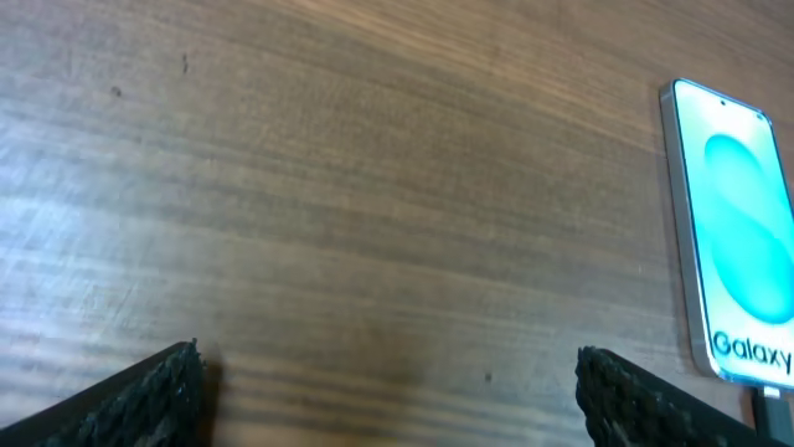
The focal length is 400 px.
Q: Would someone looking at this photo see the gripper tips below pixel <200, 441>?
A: no
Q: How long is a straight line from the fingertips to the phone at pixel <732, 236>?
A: 17.6 centimetres
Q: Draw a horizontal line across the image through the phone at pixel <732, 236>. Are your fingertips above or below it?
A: below
